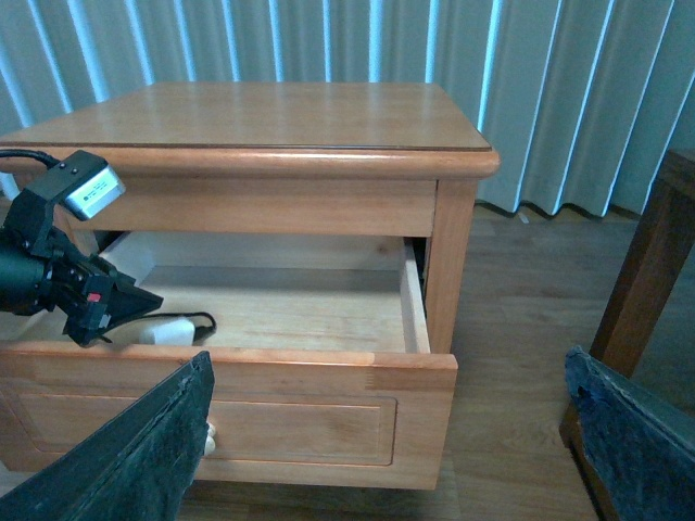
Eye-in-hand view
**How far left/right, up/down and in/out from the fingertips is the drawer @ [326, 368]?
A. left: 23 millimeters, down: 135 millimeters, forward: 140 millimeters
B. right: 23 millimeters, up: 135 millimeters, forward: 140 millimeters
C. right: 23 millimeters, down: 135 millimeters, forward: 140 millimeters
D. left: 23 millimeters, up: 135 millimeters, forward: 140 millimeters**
A

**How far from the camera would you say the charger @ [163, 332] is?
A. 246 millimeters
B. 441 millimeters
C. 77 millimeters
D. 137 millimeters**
B

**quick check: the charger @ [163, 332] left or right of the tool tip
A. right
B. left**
B

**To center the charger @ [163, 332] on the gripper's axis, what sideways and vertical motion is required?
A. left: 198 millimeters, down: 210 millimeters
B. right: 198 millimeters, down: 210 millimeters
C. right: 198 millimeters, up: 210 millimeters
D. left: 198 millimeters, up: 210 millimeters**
A

